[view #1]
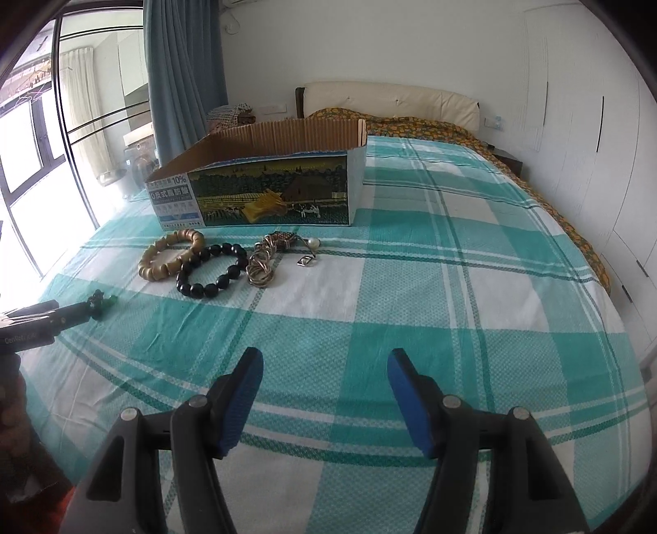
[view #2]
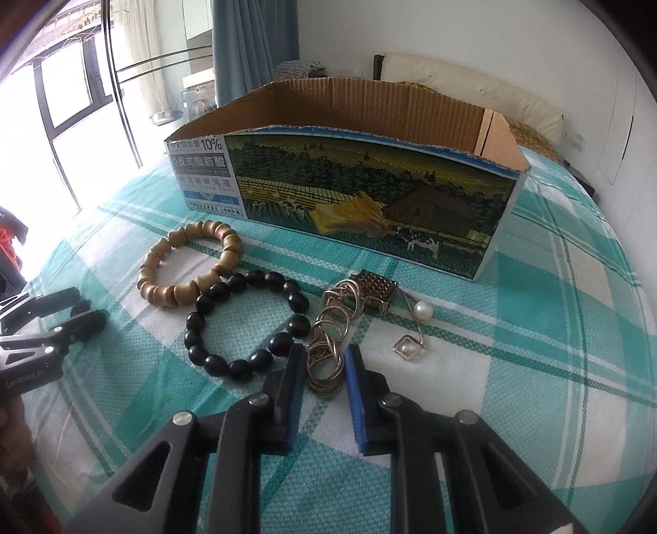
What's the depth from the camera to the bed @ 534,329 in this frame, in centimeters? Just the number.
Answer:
12.6
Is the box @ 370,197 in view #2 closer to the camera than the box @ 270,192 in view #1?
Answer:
Yes
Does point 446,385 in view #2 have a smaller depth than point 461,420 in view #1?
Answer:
No
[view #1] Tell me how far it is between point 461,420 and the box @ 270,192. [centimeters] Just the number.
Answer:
25.5
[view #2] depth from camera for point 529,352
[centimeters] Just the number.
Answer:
11.6
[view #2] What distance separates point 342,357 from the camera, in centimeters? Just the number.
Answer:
12.2
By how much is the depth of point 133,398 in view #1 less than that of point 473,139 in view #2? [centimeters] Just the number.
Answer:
9.0
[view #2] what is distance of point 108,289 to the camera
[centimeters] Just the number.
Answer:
16.2
